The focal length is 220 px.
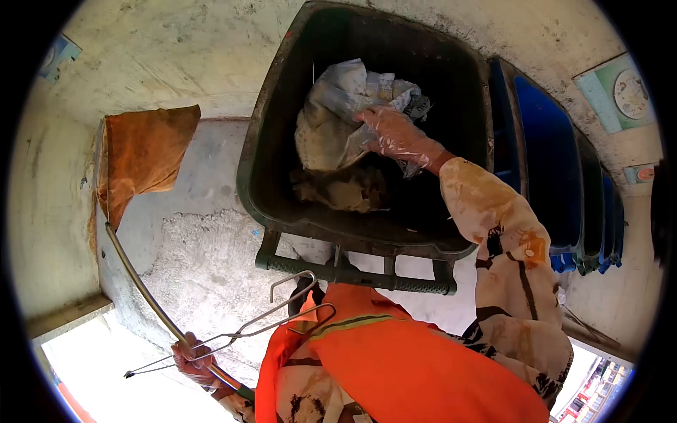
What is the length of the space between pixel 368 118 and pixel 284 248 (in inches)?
46.83

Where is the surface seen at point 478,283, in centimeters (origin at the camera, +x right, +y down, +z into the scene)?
(21.6, 10.9, 27.1)

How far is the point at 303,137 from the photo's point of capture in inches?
25.43

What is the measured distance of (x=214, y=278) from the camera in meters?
1.34

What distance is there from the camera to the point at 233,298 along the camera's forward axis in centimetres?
133.8

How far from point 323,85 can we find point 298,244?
104.0 centimetres

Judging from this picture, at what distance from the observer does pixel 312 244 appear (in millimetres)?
1422

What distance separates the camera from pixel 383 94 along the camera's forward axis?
651mm

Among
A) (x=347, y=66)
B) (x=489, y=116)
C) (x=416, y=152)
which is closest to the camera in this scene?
(x=416, y=152)

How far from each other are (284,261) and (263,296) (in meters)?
1.21

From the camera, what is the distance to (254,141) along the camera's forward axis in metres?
0.38

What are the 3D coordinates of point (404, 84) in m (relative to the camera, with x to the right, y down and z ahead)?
(0.235, -0.457, 0.646)

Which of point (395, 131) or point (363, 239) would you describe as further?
point (363, 239)

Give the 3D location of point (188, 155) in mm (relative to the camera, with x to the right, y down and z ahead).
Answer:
(-1124, -434, 1296)

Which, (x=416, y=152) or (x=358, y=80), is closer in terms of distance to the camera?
(x=416, y=152)

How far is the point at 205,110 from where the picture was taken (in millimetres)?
1135

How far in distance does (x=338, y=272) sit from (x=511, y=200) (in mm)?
302

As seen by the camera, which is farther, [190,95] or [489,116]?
[190,95]

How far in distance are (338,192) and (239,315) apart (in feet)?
4.04

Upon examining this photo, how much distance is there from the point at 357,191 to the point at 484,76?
0.62 m

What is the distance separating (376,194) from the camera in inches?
37.06

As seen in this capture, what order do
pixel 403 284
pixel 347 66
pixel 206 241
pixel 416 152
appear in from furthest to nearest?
pixel 206 241 > pixel 347 66 > pixel 403 284 > pixel 416 152

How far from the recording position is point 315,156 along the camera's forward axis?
63.7cm
